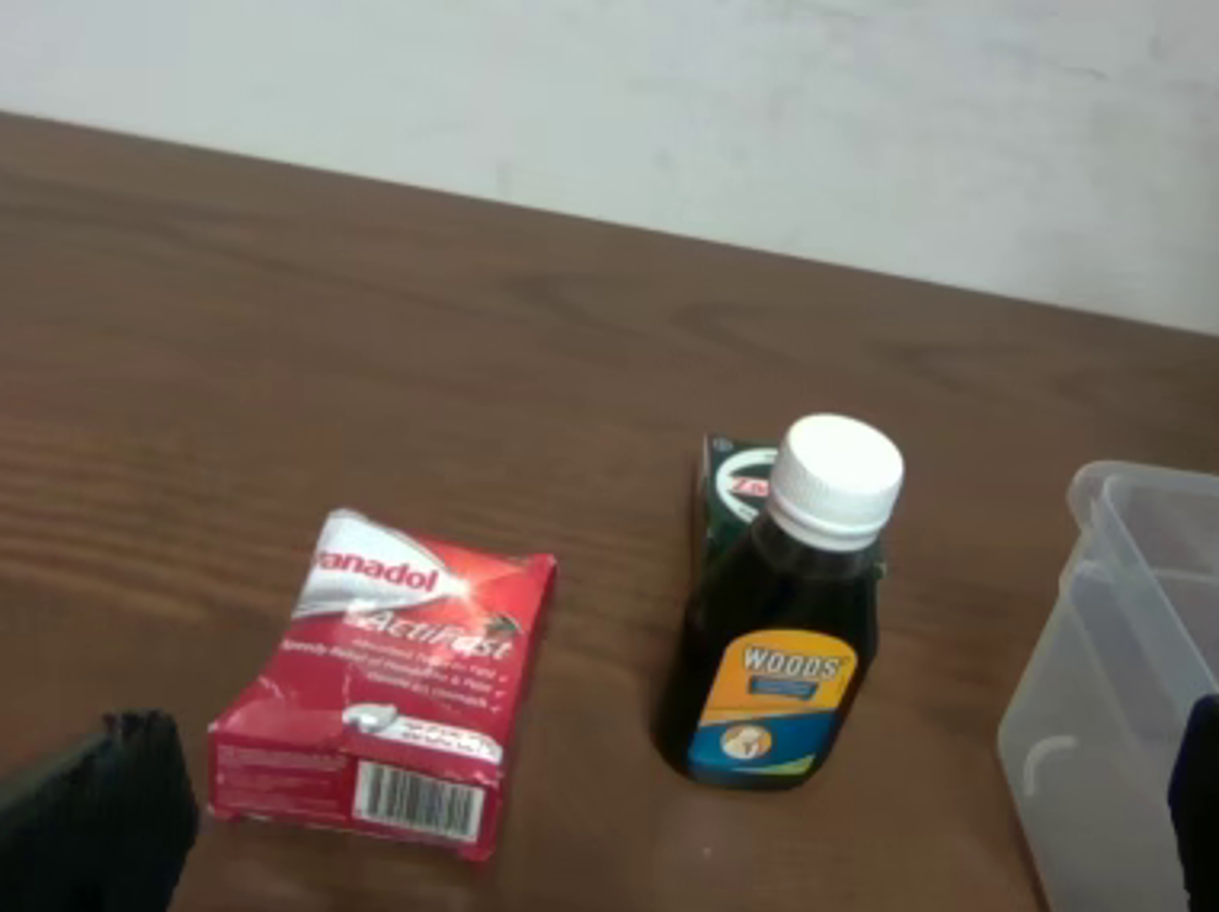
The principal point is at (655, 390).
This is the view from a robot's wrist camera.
Give the 3D coordinates of the dark bottle relative to the camera origin, in centimetres, with the axis convention x forward, y right, z up.
=> (25.8, 3.1, -5.5)
